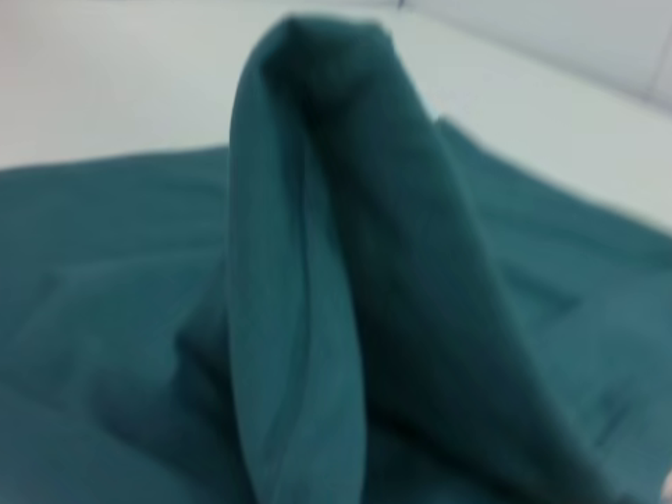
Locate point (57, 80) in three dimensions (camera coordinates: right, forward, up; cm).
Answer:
(-21.5, 64.8, 13.3)

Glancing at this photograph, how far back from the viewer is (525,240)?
53.2 cm

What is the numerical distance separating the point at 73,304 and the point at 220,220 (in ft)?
0.421

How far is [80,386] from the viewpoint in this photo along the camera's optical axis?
12.44 inches

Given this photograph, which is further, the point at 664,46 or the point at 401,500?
the point at 664,46

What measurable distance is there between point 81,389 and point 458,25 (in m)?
0.944

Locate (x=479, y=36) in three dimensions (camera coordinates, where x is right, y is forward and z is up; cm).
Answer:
(18.5, 111.6, 28.0)

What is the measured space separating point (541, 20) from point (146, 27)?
488mm

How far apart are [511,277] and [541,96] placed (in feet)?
1.541

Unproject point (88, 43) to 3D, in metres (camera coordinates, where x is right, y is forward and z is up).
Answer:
(-0.222, 0.753, 0.187)

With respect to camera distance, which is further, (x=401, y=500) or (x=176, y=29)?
(x=176, y=29)

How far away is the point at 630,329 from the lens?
451 mm

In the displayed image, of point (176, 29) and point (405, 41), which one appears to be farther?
point (405, 41)

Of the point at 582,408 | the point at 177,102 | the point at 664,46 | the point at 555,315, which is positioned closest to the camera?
the point at 582,408

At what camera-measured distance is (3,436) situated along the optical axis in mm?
286

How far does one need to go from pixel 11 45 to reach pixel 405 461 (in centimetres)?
55.3

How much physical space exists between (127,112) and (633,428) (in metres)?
0.412

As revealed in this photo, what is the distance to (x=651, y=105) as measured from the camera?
958 mm

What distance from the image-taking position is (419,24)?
1.118 metres

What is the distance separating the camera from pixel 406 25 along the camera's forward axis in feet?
3.594

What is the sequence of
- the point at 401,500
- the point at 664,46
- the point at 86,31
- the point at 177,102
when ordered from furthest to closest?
the point at 664,46
the point at 86,31
the point at 177,102
the point at 401,500

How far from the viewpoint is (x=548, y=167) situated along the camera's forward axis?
691mm

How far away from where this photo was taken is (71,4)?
0.863 meters
